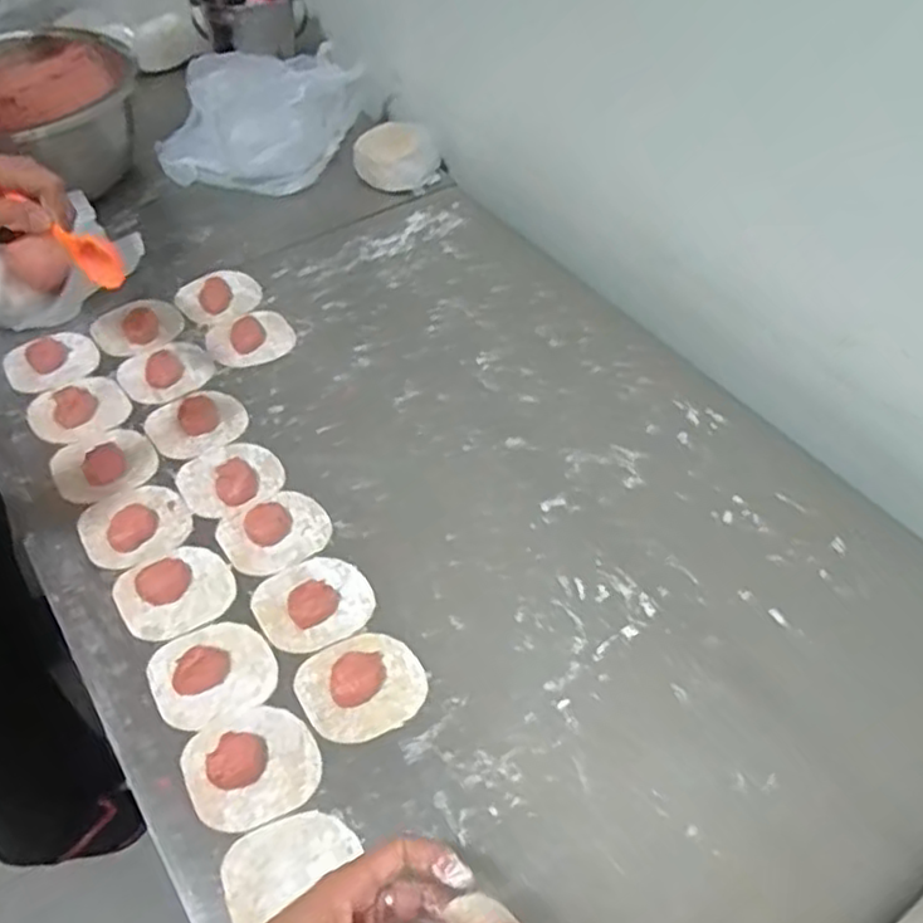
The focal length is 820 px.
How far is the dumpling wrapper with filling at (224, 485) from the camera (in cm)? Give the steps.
Edges: (183, 499), (277, 456)
Actual size ≈ 8.9 cm
Size in the image = sqrt((277 - 183)^2 + (499 - 456)^2) = 103 px
Distance = focal length * actual size / size in the image = 820 * 8.9 / 103 = 70.9 cm
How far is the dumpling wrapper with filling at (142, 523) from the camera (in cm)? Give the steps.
Edges: (82, 547), (187, 505)
Actual size ≈ 9.4 cm
Size in the image = sqrt((187 - 82)^2 + (547 - 505)^2) = 113 px
Distance = focal length * actual size / size in the image = 820 * 9.4 / 113 = 68.2 cm
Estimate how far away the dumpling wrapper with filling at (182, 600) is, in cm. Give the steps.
Edges: (120, 617), (232, 569)
Actual size ≈ 9.5 cm
Size in the image = sqrt((232 - 120)^2 + (617 - 569)^2) = 122 px
Distance = focal length * actual size / size in the image = 820 * 9.5 / 122 = 63.9 cm
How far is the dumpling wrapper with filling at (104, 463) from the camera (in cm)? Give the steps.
Edges: (54, 484), (153, 446)
Actual size ≈ 9.4 cm
Size in the image = sqrt((153 - 54)^2 + (484 - 446)^2) = 106 px
Distance = focal length * actual size / size in the image = 820 * 9.4 / 106 = 72.7 cm
